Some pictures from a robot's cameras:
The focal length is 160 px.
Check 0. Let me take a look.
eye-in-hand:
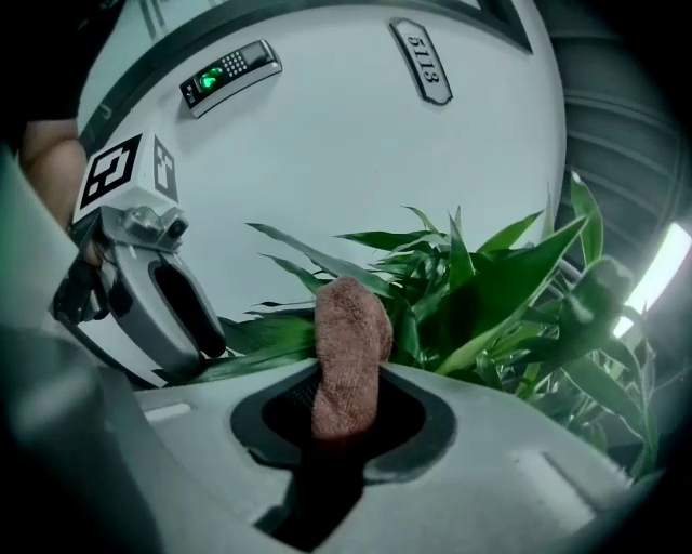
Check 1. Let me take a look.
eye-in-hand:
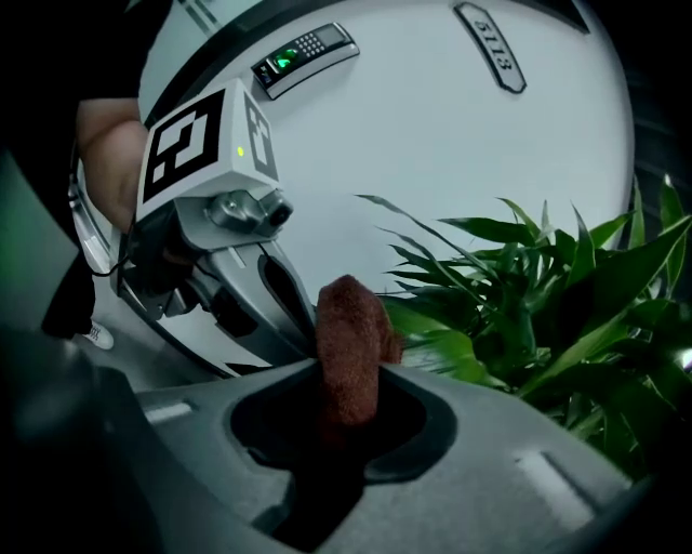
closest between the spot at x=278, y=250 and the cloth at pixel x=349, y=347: The cloth at pixel x=349, y=347
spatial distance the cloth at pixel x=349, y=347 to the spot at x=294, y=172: 0.335 metres
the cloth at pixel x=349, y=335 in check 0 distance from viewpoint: 0.085 metres
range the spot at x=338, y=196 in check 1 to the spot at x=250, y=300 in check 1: 0.300 metres
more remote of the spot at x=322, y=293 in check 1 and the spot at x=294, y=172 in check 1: The spot at x=294, y=172 in check 1
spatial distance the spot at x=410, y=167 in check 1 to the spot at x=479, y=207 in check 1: 0.200 metres
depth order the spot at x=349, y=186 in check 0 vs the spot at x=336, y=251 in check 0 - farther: The spot at x=336, y=251 in check 0
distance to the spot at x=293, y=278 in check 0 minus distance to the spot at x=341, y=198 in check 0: 0.072 metres
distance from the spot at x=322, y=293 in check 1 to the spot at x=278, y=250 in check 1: 0.063 metres
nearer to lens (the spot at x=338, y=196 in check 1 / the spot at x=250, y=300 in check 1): The spot at x=250, y=300 in check 1
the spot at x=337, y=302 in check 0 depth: 0.098 metres
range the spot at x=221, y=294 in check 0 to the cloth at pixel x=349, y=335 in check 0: 0.447 metres
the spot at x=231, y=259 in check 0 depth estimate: 0.337 metres
